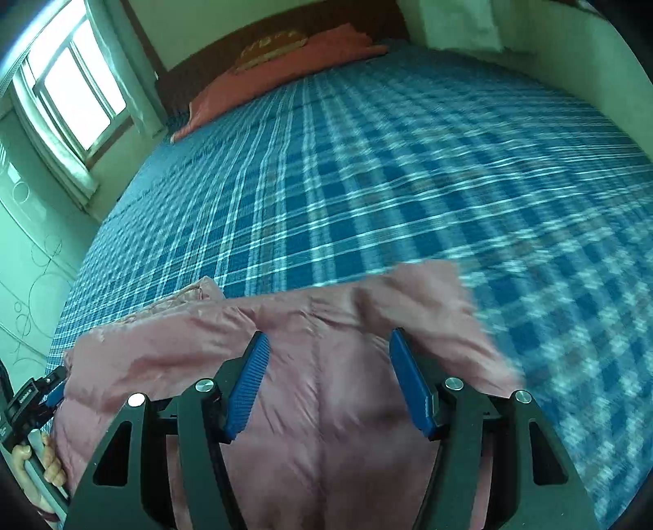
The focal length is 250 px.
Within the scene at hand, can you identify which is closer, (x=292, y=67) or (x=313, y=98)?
(x=313, y=98)

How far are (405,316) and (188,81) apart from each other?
1793 millimetres

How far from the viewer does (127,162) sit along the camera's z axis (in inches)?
59.82

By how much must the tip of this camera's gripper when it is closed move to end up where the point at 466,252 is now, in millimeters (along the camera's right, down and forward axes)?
(104, -53, 44)

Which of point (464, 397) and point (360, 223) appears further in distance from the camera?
point (360, 223)

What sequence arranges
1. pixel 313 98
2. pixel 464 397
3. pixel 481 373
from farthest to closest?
pixel 313 98, pixel 481 373, pixel 464 397

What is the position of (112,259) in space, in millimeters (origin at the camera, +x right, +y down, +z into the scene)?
(-512, -37, 433)

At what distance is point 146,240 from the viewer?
393 millimetres

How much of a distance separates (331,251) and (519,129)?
324 millimetres

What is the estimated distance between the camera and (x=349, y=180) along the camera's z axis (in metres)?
0.267

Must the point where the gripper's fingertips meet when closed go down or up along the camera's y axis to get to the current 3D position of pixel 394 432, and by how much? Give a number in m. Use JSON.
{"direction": "down", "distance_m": 0.048}

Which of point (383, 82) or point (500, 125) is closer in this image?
point (500, 125)

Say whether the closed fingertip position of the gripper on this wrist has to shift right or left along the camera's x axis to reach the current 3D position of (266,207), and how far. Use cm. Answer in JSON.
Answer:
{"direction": "left", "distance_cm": 7.6}

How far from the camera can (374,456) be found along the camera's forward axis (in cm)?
10.9

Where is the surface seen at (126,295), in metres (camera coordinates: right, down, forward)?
(-0.332, 0.034, 0.314)

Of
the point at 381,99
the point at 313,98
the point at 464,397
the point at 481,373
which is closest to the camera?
the point at 464,397

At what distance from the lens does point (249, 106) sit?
2.420 feet

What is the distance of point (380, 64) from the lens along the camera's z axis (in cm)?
60.7

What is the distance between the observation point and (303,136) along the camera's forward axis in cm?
38.2

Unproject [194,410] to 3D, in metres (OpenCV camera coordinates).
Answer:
(-0.040, 0.041, 0.060)

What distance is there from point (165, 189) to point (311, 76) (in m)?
0.677

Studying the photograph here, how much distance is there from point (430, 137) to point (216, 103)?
1066 millimetres

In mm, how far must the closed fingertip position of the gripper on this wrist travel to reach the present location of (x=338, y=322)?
34

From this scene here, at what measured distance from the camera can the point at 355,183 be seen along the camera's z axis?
0.261 m

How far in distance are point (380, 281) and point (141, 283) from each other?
35.6 centimetres

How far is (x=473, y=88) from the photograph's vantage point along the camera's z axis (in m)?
0.342

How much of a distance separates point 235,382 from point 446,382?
0.238ft
